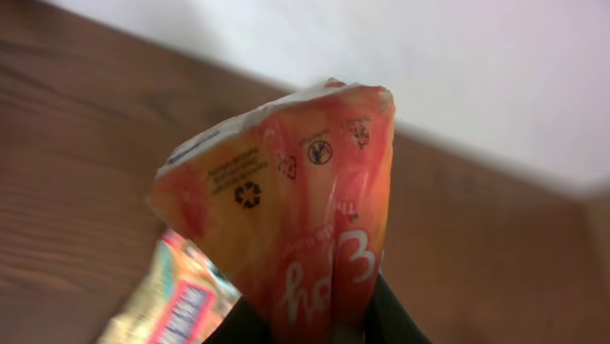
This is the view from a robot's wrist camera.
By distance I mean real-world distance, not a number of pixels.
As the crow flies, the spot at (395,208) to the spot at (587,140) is forty-four centimetres.
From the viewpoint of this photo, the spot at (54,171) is thirty-seven centimetres away.
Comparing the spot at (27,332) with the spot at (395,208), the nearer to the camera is the spot at (27,332).
